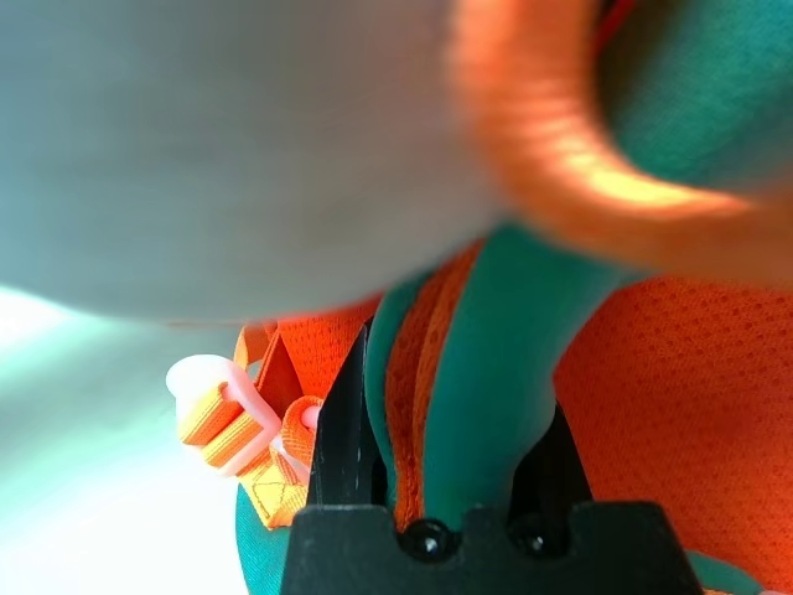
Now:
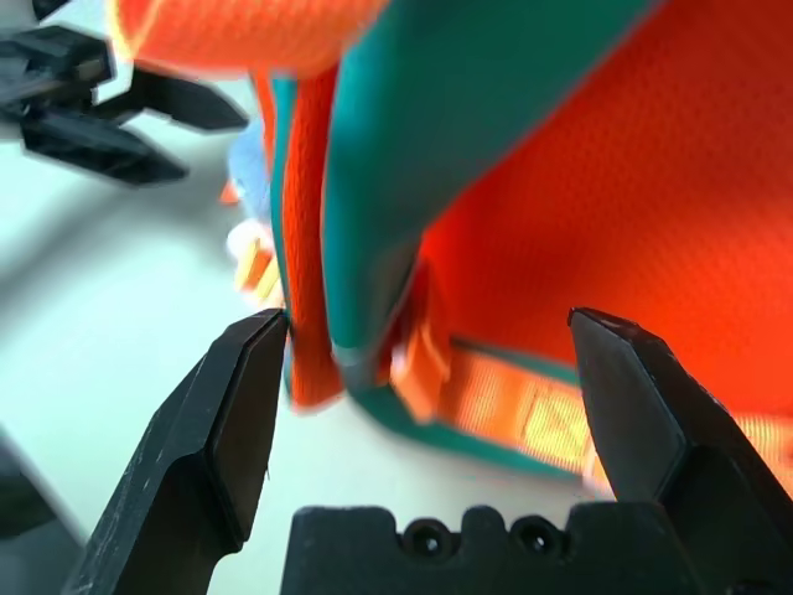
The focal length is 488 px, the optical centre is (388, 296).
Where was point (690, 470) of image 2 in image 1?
on the gripper
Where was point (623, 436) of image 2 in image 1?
on the gripper
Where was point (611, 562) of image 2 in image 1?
on the gripper
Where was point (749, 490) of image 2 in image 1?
on the gripper
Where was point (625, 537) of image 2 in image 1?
on the gripper
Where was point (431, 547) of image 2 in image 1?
on the gripper
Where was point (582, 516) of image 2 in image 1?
on the gripper
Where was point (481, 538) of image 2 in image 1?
on the gripper
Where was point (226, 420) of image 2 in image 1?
on the gripper
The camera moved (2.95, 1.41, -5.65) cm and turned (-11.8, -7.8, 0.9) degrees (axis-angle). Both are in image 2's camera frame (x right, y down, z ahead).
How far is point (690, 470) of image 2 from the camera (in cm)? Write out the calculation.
Match in image 1: it moves with the camera, so can't triangulate
Estimated depth ~ 7.7 cm
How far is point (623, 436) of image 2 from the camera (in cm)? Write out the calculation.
Match in image 1: it moves with the camera, so can't triangulate
Estimated depth ~ 9.6 cm
